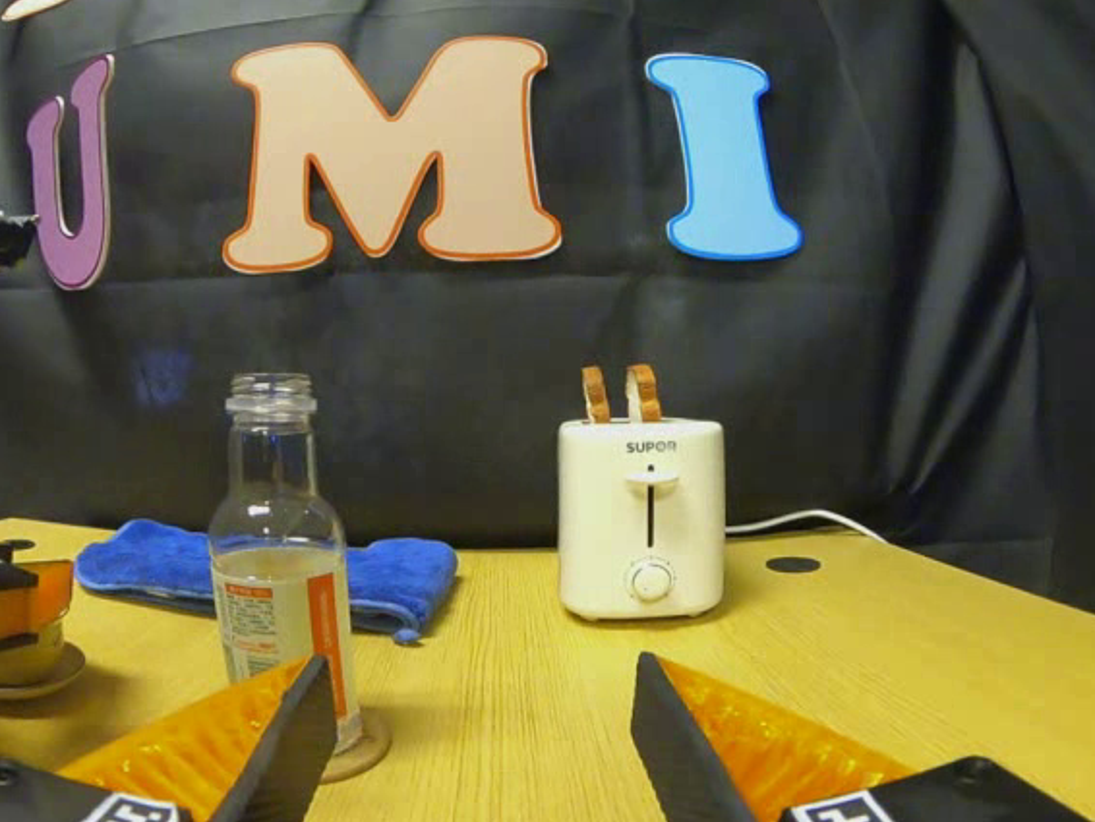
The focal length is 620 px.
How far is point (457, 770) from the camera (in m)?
0.26
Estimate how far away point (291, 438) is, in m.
0.27
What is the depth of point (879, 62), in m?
0.64
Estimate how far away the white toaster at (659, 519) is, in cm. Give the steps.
Real span ~ 13.3 cm
Edges: (558, 519), (724, 519)
Span in pixels = 724 - 558 = 166 px
Distance = focal length * real span / span in pixels = 620 * 13.3 / 166 = 49.7 cm
